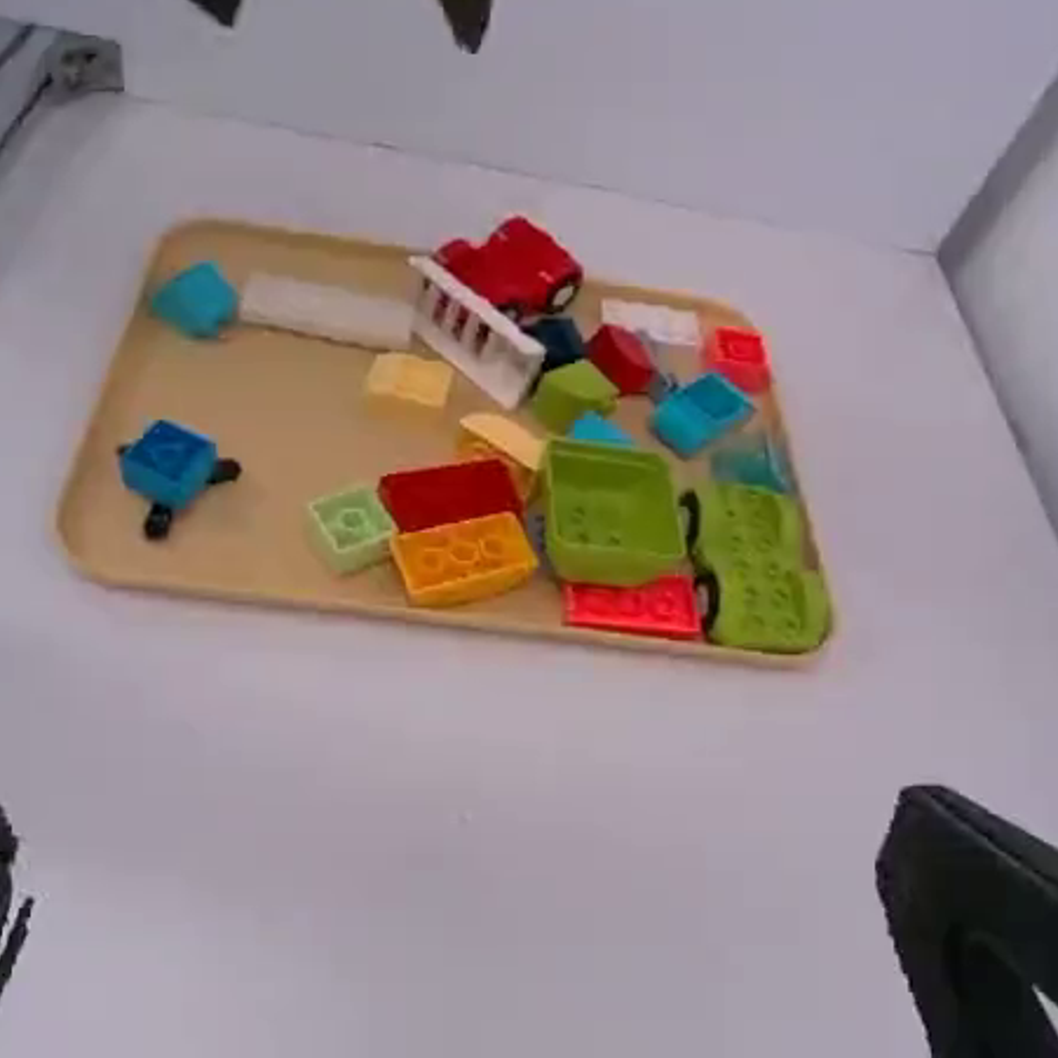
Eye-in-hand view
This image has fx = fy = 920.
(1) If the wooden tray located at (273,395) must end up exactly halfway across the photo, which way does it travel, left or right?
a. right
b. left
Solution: a. right
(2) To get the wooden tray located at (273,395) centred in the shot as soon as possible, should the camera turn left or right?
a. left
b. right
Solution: a. left
